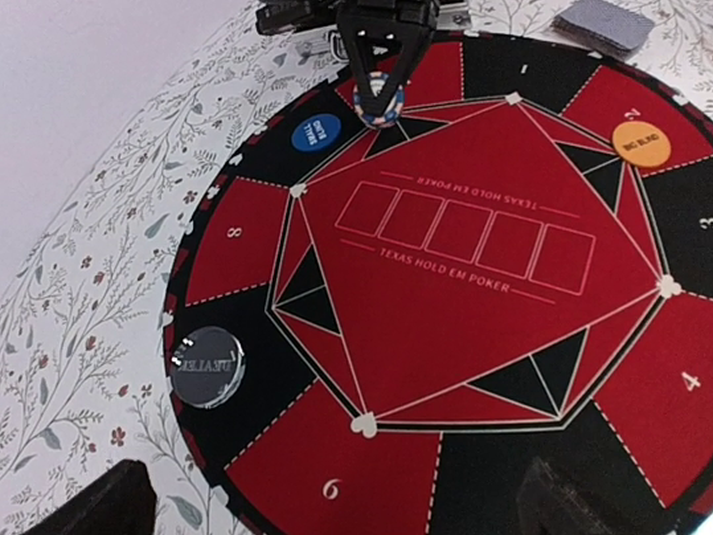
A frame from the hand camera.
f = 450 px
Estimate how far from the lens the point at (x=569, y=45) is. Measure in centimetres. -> Roughly 37.4 cm.
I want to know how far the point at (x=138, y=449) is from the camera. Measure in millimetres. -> Estimated at 294 mm.
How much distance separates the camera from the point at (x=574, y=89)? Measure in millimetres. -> Estimated at 342 mm.
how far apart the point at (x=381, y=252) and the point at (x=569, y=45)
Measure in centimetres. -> The distance is about 28.7 cm.
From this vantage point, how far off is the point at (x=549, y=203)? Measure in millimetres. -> Around 296 mm.
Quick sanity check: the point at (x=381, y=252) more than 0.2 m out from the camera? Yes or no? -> Yes.
